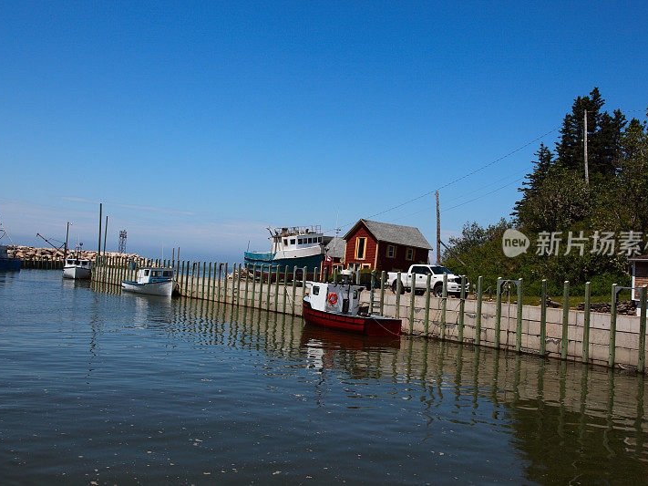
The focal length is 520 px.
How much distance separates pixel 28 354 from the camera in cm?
2095

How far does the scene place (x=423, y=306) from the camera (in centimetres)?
3000

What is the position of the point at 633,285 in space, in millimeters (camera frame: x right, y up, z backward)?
(16562, -2295, -27074)

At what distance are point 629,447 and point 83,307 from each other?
130 ft

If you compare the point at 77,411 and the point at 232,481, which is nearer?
the point at 232,481

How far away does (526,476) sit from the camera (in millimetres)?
10152

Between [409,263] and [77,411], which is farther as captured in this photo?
[409,263]

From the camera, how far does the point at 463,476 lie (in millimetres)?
10013

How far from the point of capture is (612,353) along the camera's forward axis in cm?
2114

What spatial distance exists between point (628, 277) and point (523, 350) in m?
16.5

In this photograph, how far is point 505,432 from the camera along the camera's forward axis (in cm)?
1292

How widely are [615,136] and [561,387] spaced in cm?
4894

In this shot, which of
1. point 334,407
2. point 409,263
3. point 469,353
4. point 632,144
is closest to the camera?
point 334,407

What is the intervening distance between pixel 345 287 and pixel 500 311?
10039mm

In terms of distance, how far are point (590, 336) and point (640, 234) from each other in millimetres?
18804

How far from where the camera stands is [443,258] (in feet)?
243

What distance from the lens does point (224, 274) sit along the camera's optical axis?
50890 millimetres

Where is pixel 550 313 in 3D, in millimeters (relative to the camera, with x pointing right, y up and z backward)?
(10467, -3254, -23575)

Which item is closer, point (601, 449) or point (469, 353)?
point (601, 449)

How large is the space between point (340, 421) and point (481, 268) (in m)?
35.6

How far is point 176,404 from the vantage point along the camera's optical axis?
46.8 ft

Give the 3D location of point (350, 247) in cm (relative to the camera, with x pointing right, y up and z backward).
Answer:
(276, -48, -5347)

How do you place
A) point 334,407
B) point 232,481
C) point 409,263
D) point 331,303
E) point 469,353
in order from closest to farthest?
point 232,481
point 334,407
point 469,353
point 331,303
point 409,263
